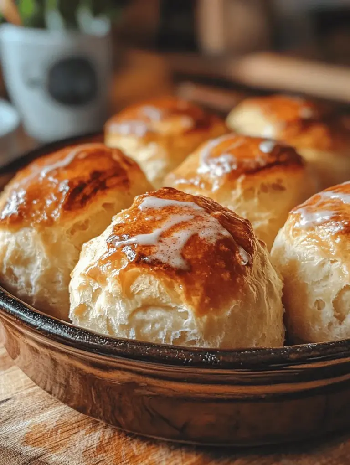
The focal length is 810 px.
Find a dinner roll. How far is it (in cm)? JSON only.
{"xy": [179, 277], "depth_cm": 26.6}
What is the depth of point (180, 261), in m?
0.27
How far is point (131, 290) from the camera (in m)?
0.27
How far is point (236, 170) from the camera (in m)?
0.34
